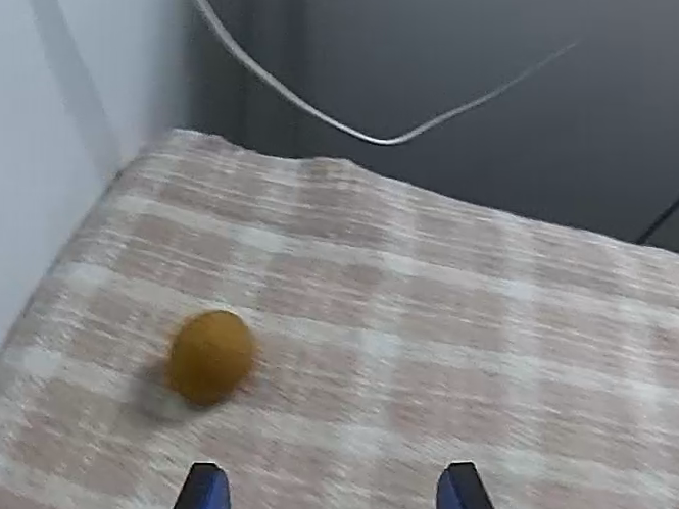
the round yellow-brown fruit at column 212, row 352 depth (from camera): 173 millimeters
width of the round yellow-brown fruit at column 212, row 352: 28 millimeters
